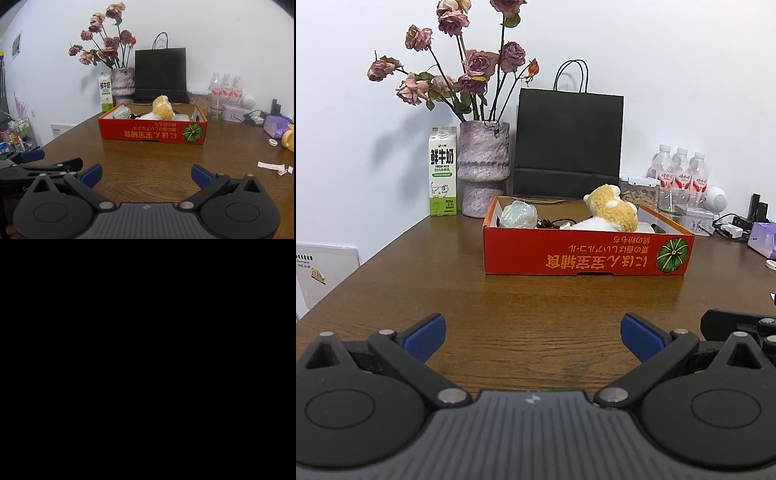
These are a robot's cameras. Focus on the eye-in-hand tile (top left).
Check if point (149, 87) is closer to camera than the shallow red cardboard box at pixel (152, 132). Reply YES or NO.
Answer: NO.
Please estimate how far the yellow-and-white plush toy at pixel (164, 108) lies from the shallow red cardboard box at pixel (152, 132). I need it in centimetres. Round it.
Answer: 8
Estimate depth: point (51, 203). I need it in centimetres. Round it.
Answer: 5
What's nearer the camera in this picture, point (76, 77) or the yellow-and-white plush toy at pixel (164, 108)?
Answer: yellow-and-white plush toy at pixel (164, 108)
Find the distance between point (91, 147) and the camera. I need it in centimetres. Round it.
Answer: 40
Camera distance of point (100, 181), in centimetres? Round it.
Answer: 26
